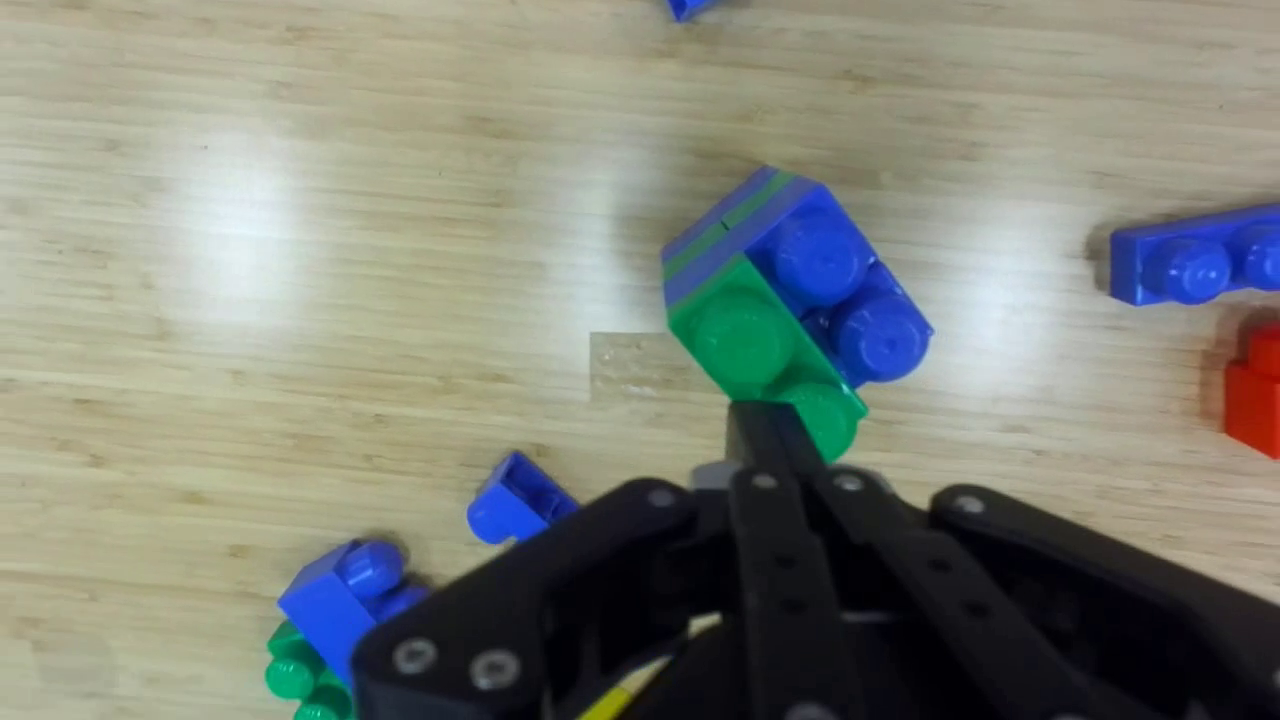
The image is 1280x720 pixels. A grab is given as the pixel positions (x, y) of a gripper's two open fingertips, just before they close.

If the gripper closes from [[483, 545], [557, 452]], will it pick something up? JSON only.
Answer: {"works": true}

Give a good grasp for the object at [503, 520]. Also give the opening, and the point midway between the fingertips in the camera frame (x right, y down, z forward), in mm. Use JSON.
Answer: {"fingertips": [[508, 562], [526, 412]], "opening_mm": 88, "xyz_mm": [-64, 66, 380]}

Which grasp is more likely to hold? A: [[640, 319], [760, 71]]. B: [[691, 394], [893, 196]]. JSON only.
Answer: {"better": "B", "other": "slips"}

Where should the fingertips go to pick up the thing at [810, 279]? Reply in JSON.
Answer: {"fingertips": [[700, 233], [895, 392]]}

